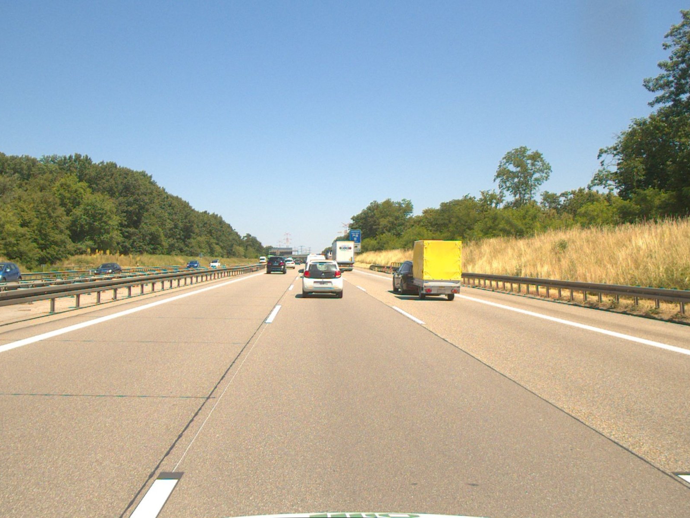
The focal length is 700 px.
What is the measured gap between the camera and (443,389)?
330 inches

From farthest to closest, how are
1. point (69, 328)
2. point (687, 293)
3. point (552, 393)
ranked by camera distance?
point (687, 293), point (69, 328), point (552, 393)

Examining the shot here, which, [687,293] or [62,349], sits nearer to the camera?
[62,349]

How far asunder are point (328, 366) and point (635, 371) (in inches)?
171

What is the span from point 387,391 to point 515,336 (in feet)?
22.8

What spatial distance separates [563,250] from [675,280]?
48.3ft

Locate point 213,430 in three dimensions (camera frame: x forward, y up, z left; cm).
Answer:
(633, -149, 120)

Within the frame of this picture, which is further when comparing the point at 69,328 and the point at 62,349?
the point at 69,328

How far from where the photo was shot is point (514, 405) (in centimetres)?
758

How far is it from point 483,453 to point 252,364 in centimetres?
510

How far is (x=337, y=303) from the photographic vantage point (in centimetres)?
2474

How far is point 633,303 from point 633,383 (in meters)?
14.7

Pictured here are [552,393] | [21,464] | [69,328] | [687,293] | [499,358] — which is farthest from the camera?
[687,293]

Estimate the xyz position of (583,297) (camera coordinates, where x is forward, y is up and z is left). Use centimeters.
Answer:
(2729, -142, -925)

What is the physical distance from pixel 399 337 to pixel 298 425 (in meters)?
7.74

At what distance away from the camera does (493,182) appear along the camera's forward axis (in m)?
78.0

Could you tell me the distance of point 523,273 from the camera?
3908 cm

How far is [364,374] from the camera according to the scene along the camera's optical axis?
954 centimetres

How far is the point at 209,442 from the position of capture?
586cm

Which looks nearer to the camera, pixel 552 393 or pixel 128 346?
pixel 552 393

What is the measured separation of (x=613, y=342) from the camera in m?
13.8

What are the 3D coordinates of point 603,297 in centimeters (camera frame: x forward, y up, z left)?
(2451, -128, -899)

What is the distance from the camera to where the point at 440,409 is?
7.21m
